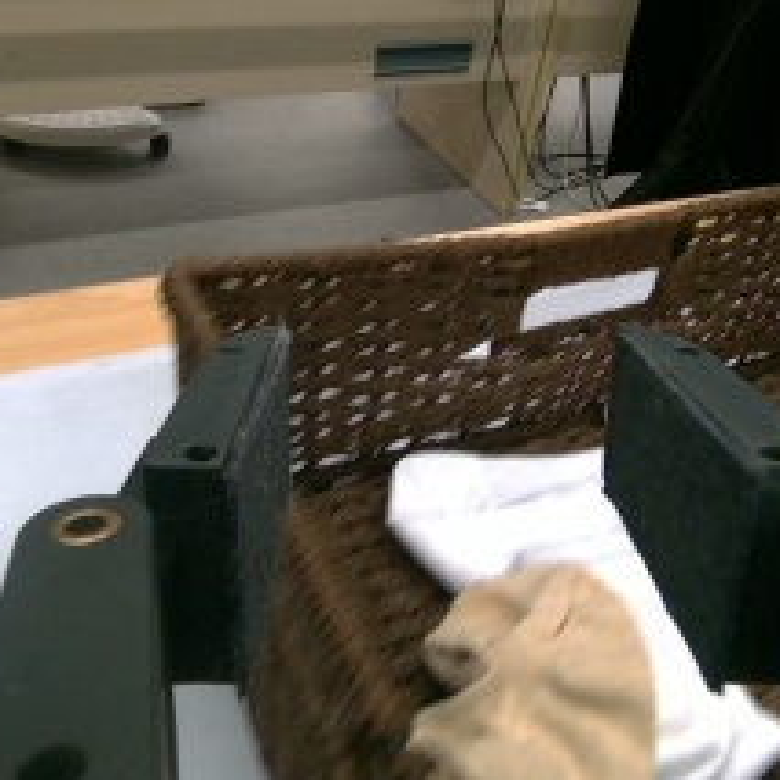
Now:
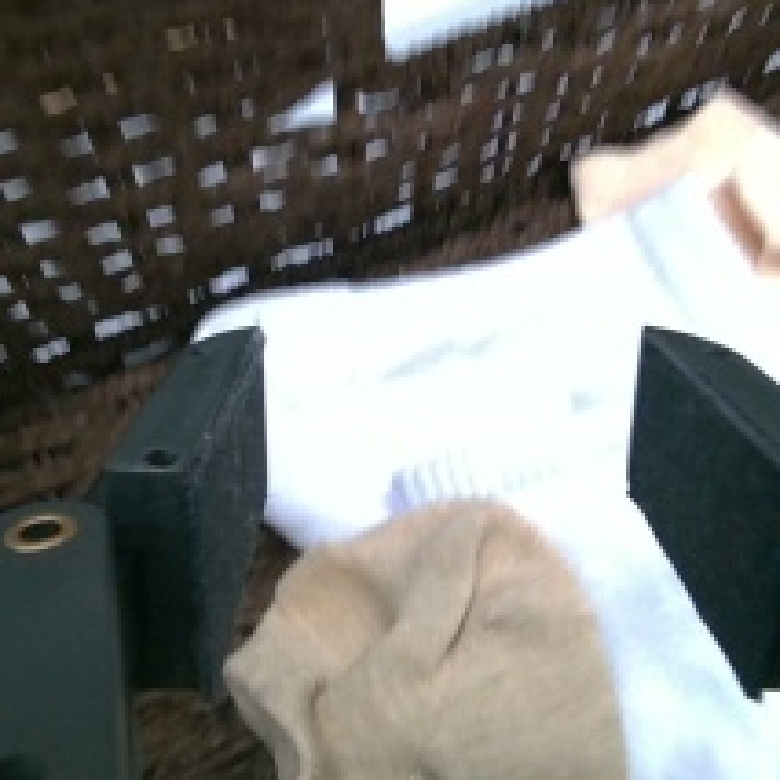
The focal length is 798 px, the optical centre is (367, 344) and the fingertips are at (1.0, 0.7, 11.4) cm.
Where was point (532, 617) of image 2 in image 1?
[602, 618]
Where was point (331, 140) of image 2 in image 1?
[485, 369]
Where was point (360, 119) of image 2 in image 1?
[502, 360]
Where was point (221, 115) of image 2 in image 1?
[436, 347]
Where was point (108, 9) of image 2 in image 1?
[405, 289]
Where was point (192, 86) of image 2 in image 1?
[426, 330]
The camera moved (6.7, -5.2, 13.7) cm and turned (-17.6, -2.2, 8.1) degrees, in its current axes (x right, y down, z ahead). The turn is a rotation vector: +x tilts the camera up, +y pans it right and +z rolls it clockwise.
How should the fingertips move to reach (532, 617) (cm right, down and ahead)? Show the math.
Match in image 1: (602, 618)
Lens distortion: small
Corrected for the turn = (602, 618) rotated by (17.6, 2.2, -8.1) degrees = (642, 329)
Parallax in y = 329 - 617 = -288 px
Pixels from centre = 329 - 344 = -15 px
Depth = (focal length * move down - pixels from centre * move ahead) / parallax = (798 * (-5.2) - (-15) * 13.7) / (-288) = (-4149.6 - (-205.5)) / (-288) = -3944.1 / (-288) = 13.7 cm
Right of the camera = (x - centre x) * depth / focal length = (532 - 367) * 13.7 / 798 = 2.8 cm
Down from the camera = (y - centre y) * depth / focal length = (617 - 344) * 13.7 / 798 = 4.7 cm
From the fingertips = (right, down, depth) - fingertips = (2.8, 4.7, 13.7) - (1.0, 0.7, 11.4) = (1.8, 4.0, 2.3) cm
Between the fingers? no
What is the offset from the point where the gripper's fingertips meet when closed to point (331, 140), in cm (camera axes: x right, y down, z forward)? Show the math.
Match in image 1: (485, 369)
Lens distortion: small
Corrected for the turn = (485, 369) rotated by (17.6, 2.2, -8.1) degrees = (507, 98)
Parallax in x = 507 - 331 = 176 px
Pixels from centre = 507 - 367 = 140 px
Depth = (focal length * move right - pixels from centre * move ahead) / parallax = (798 * 6.7 - 140 * 13.7) / 176 = (5346.6 - 1918) / 176 = 3428.6 / 176 = 19.5 cm
Right of the camera = (x - centre x) * depth / focal length = (331 - 367) * 19.5 / 798 = -0.9 cm
Down from the camera = (y - centre y) * depth / focal length = (140 - 344) * 19.5 / 798 = -5.0 cm
From the fingertips = (right, down, depth) - fingertips = (-0.9, -5.0, 19.5) - (1.0, 0.7, 11.4) = (-1.9, -5.7, 8.1) cm
Between the fingers? no
